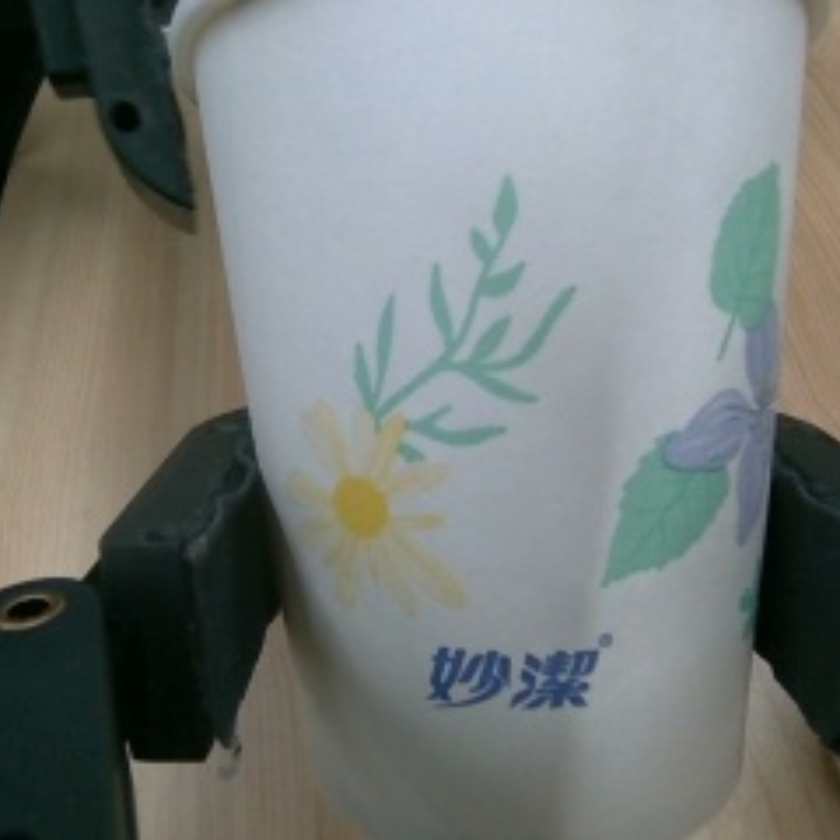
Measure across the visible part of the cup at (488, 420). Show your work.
True span ≈ 5.1 cm
Endpoints: (253, 420), (771, 420)
Apparent span = 771 − 253 = 518 px
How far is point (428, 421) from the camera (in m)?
0.07
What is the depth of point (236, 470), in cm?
8.2
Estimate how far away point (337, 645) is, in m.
0.08
